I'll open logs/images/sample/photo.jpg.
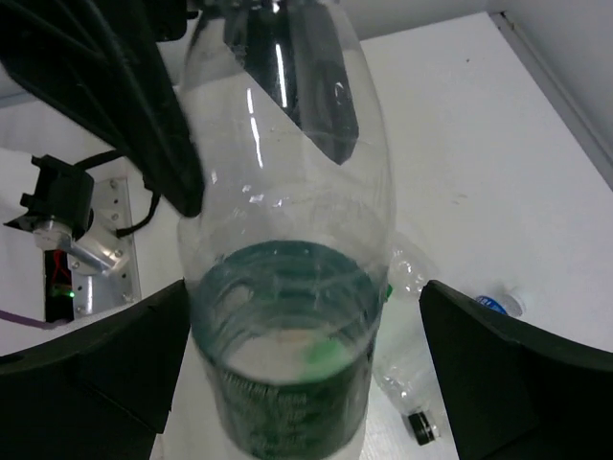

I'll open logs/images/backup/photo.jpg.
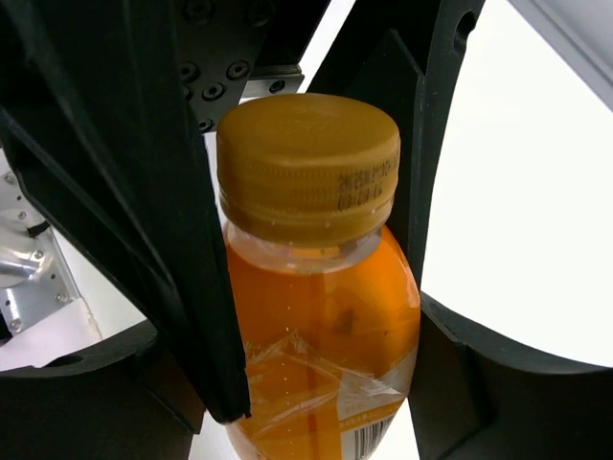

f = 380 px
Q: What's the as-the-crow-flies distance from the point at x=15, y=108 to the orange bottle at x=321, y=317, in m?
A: 0.073 m
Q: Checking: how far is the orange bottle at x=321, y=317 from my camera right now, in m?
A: 0.082 m
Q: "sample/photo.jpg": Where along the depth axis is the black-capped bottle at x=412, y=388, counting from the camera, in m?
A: 0.455 m
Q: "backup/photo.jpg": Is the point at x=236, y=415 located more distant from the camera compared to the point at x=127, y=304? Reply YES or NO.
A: NO
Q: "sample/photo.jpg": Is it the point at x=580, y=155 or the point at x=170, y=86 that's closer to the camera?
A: the point at x=170, y=86
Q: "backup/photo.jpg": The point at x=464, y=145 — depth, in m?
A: 0.479 m
